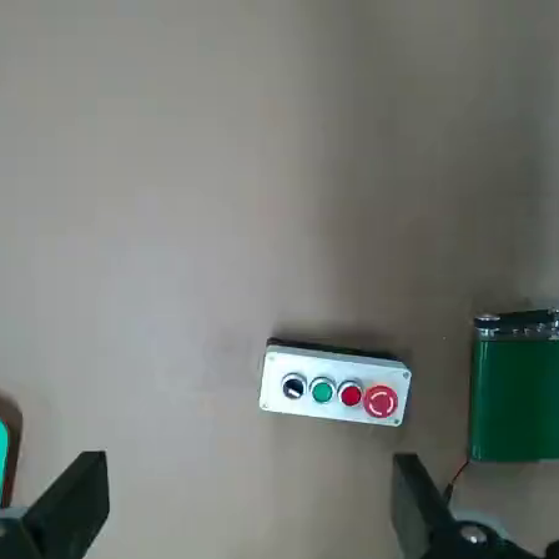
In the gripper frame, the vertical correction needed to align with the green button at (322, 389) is 9.7 cm down.
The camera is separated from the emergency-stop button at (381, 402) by 54.6 cm.
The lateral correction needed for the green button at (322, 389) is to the right.
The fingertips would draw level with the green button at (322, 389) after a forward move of 38.8 cm.
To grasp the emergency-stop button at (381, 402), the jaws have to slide right.
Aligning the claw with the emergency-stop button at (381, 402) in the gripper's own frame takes 11.7 cm right and 10.9 cm down.
